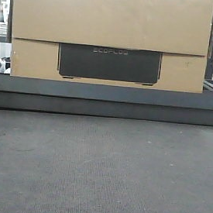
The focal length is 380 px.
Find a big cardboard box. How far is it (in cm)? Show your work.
Pixel: (109, 34)
Opposite edges: (11, 28), (208, 46)
Apparent span = √((208 - 11)² + (46 - 28)²) = 198 px
Real span ≈ 46.1 cm
Depth = focal length · real span / apparent span = 380 · 46.1 / 198 = 88.5 cm
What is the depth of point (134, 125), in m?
0.871
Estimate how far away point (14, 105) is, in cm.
90.4
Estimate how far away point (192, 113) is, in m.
0.940
